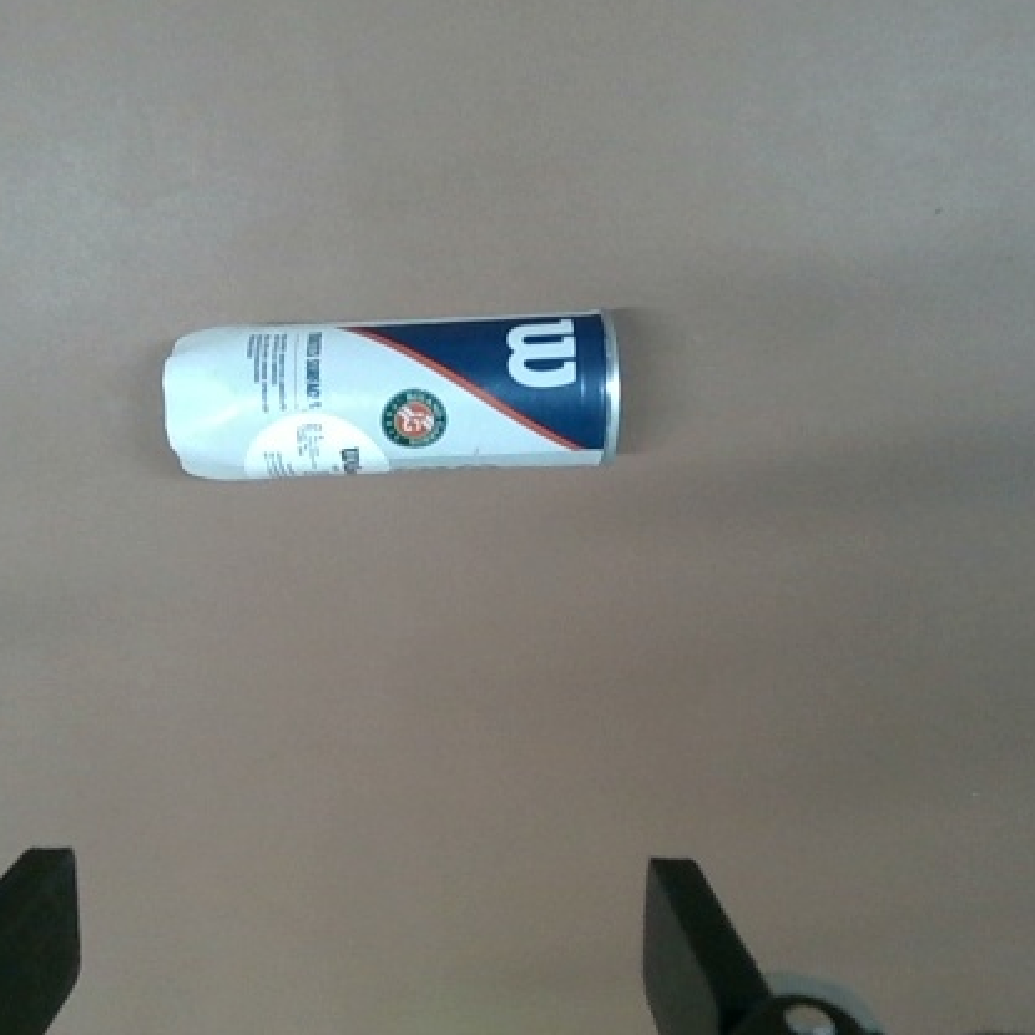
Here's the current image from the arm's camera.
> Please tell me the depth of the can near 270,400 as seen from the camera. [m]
0.445 metres
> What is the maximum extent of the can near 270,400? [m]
0.209 metres
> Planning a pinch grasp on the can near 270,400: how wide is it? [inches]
2.7 inches
